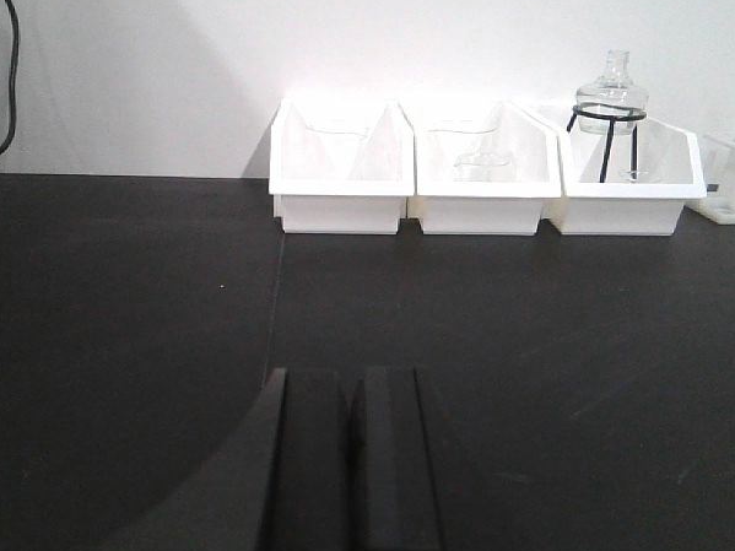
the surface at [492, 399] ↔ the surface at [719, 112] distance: 675 millimetres.
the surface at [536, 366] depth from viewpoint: 462 millimetres.
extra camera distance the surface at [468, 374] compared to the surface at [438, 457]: 358 millimetres.
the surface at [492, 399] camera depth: 423 millimetres.
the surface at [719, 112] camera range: 863 millimetres.
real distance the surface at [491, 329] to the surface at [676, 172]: 358 millimetres.
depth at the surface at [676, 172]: 704 millimetres.
